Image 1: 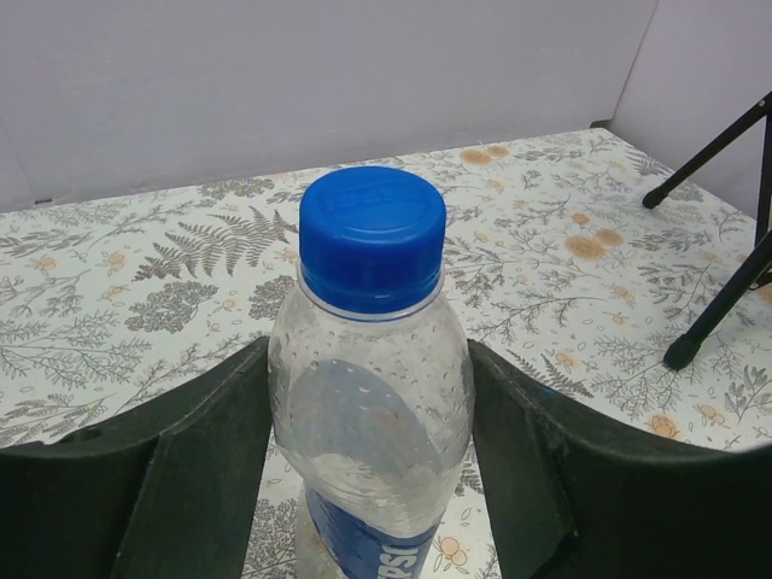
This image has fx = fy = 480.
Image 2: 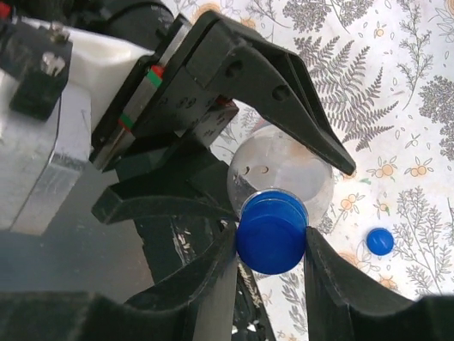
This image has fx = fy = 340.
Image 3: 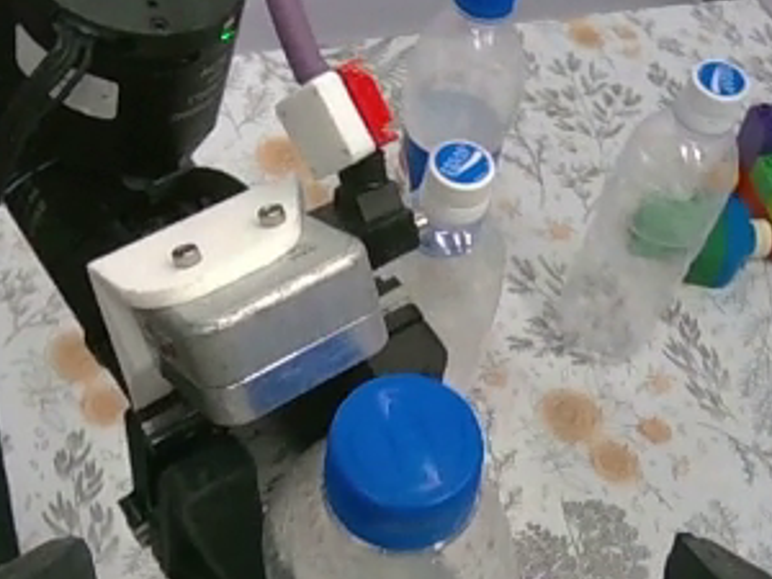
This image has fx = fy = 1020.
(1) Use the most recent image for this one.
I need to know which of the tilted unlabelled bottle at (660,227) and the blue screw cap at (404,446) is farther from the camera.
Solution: the tilted unlabelled bottle
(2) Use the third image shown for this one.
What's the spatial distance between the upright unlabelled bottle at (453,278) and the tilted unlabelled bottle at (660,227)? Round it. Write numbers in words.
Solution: fourteen centimetres
